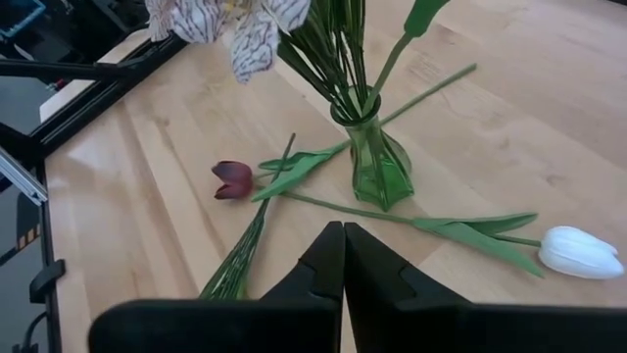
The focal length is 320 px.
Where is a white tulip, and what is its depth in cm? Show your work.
Pixel: (578, 251)
Edges: (576, 275), (589, 234)
Span in pixels = √((589 − 576)² + (275 − 234)²) = 43 px
Physical span ≈ 3.1 cm
Depth = focal length × physical span ÷ span in pixels = 320 × 3.1 ÷ 43 = 23.1 cm
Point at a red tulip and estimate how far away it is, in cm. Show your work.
Pixel: (233, 178)
Edges: (231, 161), (233, 198)
Span in pixels = √((233 − 231)² + (198 − 161)²) = 37 px
Physical span ≈ 4.4 cm
Depth = focal length × physical span ÷ span in pixels = 320 × 4.4 ÷ 37 = 38.1 cm
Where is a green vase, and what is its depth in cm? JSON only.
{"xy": [377, 170], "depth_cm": 27.6}
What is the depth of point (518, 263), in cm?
24.6
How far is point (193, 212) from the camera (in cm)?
39.7
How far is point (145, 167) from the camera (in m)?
0.47
